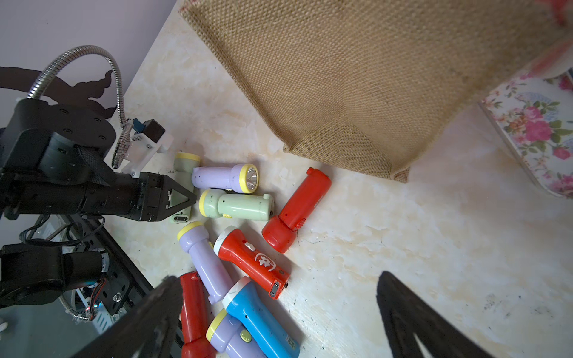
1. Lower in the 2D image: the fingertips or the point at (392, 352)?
The point at (392, 352).
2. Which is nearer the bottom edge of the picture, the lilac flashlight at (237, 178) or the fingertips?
The fingertips.
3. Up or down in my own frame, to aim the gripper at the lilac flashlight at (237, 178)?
Down.
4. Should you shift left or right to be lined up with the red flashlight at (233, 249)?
Left.
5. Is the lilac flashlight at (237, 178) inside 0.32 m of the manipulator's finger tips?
Yes.
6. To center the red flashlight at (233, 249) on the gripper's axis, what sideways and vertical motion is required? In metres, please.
0.069 m to the left, 0.139 m down.
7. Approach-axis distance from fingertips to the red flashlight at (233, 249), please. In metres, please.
0.155 m.
